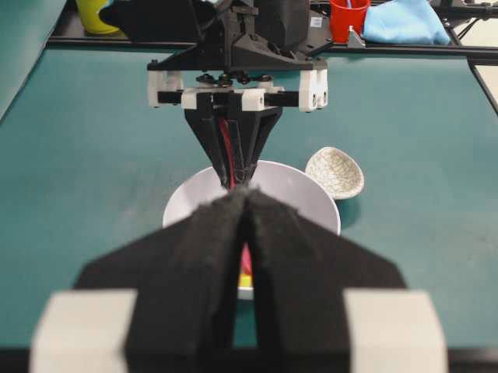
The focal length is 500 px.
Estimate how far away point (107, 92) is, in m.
0.663
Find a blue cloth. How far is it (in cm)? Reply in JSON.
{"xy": [405, 22], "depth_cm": 78.3}
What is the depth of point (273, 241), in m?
0.072
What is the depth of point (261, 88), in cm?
36.0
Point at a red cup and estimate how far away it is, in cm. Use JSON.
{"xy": [348, 17], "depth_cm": 75.0}
